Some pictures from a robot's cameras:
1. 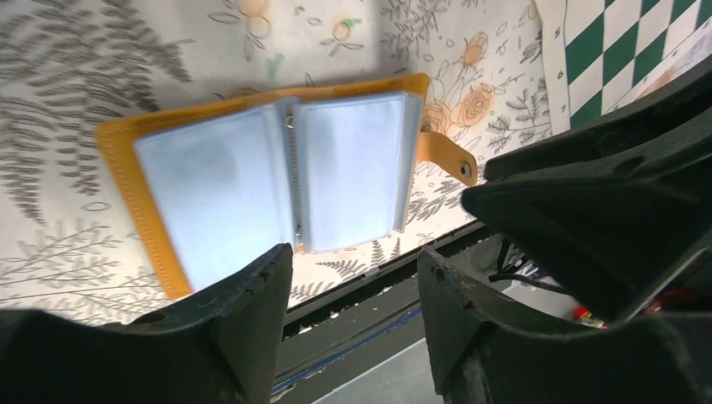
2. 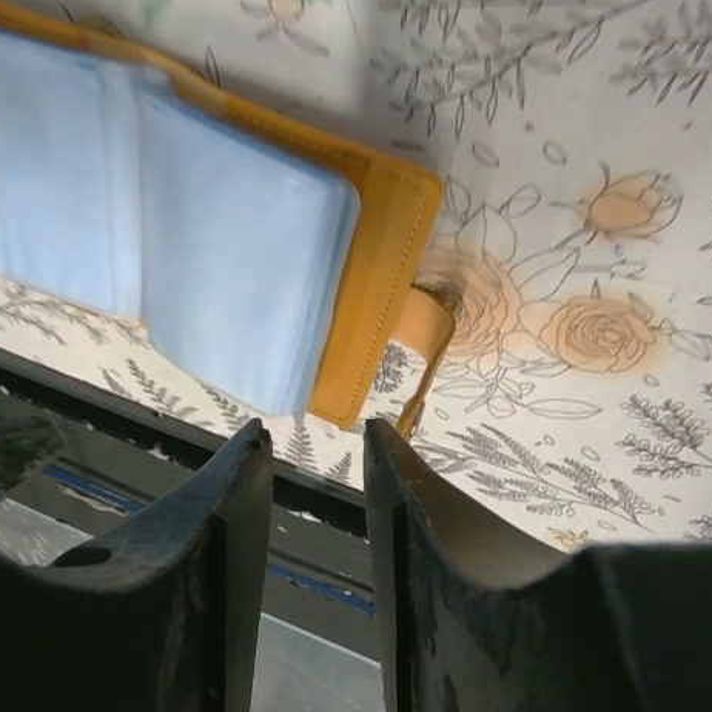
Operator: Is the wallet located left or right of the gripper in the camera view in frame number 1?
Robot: left
